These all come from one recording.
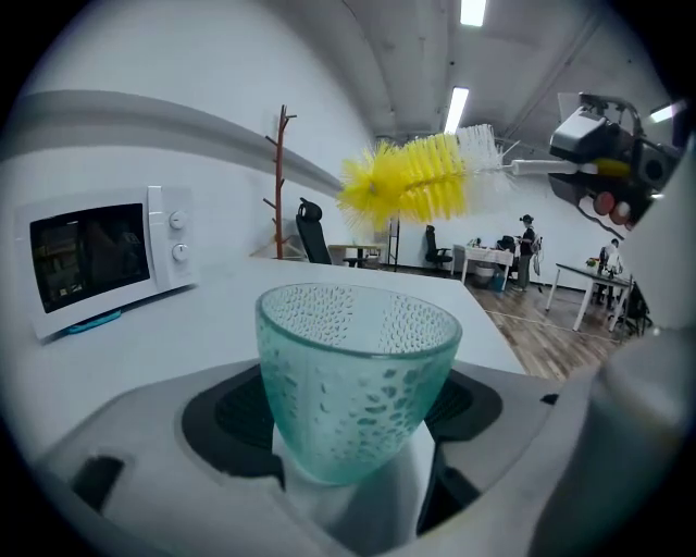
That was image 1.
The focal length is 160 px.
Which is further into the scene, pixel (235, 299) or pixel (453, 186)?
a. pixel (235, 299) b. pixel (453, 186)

a.

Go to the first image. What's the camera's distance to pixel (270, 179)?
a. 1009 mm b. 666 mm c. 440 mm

a.

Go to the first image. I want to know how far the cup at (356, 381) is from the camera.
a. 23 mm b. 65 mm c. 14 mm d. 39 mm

b.

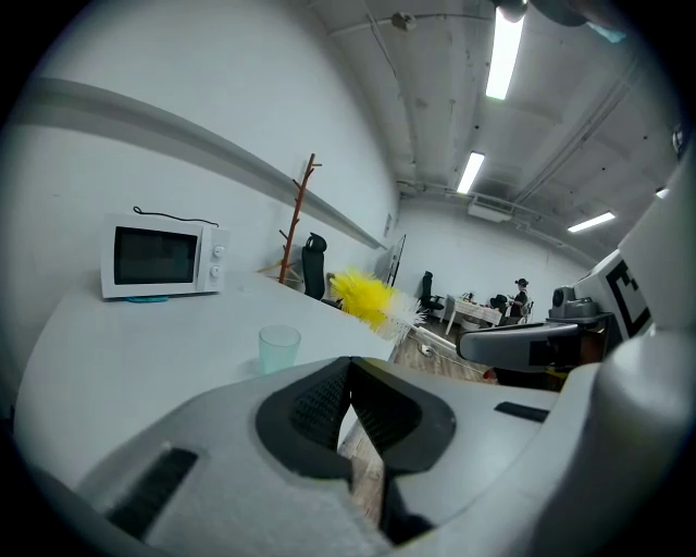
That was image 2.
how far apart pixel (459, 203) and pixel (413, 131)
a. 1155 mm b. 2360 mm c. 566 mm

b.

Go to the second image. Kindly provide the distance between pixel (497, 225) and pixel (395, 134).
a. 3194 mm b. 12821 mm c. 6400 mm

a.

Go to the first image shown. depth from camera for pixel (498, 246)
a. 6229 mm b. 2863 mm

b.

